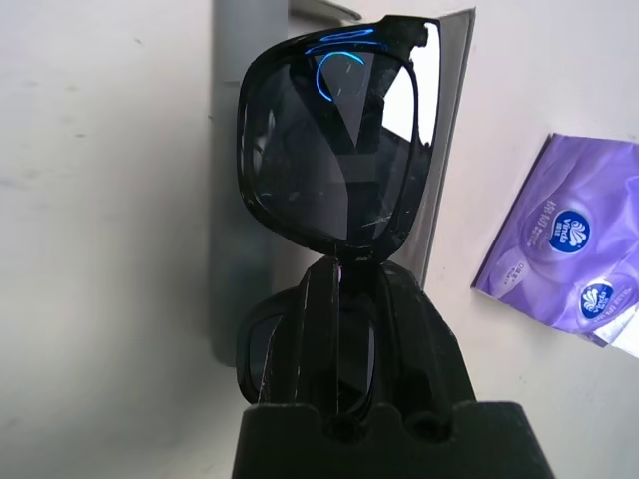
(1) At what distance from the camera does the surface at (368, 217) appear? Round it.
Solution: 12 cm
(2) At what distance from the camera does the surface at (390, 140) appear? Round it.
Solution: 11 cm
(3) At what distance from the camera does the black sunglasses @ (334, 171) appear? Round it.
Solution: 11 cm
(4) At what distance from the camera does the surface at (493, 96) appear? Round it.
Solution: 23 cm
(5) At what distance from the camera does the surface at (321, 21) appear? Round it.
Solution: 16 cm
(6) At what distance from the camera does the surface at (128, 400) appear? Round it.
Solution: 18 cm
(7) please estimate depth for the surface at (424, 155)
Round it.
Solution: 11 cm
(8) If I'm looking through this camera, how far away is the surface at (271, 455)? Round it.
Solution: 6 cm
